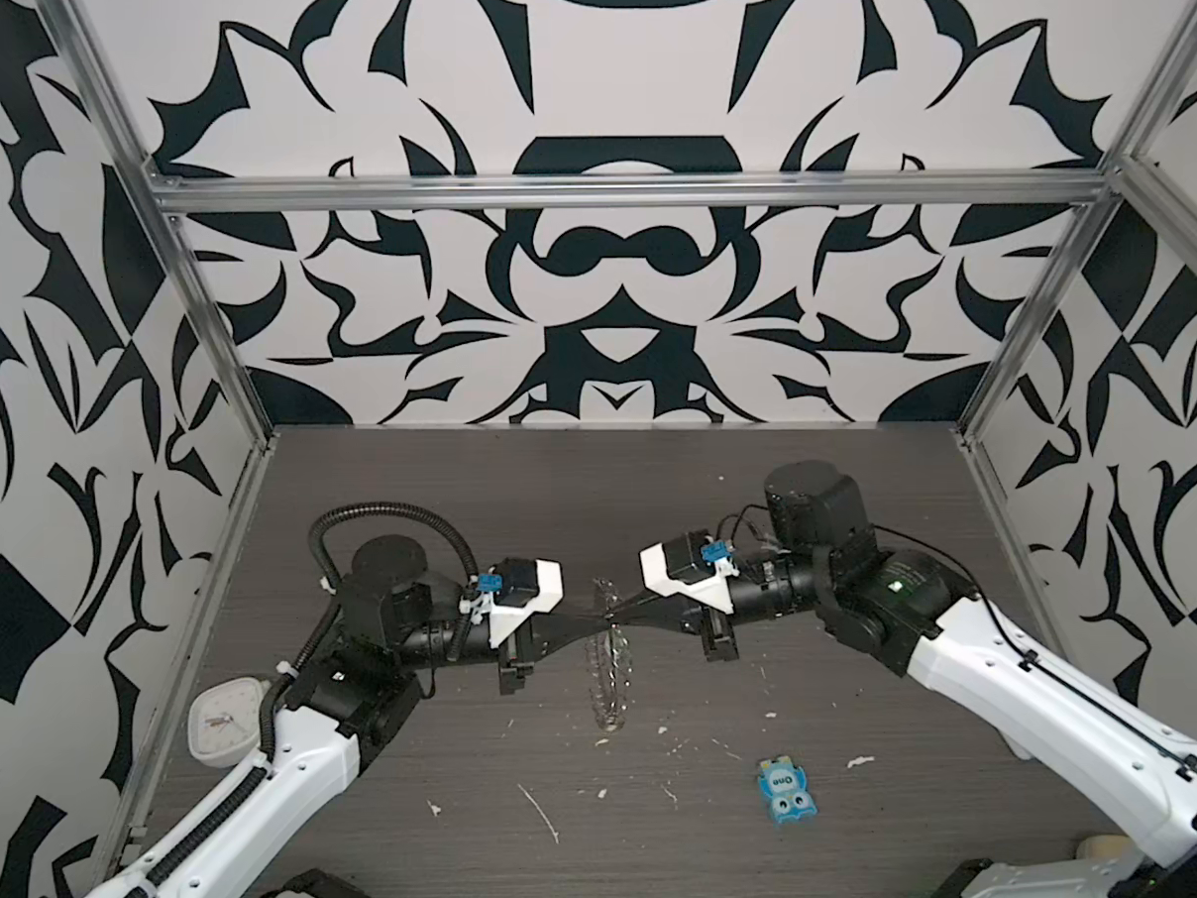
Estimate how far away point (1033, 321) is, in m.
1.091
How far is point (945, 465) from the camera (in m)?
1.225
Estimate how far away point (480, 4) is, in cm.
79.9
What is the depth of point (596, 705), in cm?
93.1
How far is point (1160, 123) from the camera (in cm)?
86.9
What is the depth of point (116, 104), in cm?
85.7
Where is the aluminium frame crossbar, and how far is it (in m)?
(163, 190), 0.928 m
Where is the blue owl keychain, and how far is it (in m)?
(785, 786), 0.850 m
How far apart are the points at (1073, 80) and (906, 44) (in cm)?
21.7
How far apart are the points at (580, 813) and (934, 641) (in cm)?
49.3
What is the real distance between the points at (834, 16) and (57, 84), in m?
0.843
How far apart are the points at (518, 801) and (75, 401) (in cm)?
66.9
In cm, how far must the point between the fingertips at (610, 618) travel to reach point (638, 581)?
10.5
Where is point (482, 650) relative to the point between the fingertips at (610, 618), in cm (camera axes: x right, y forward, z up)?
-10.9, -2.8, -2.2
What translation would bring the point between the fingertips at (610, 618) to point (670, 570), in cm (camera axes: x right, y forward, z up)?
4.0, -10.6, 5.2
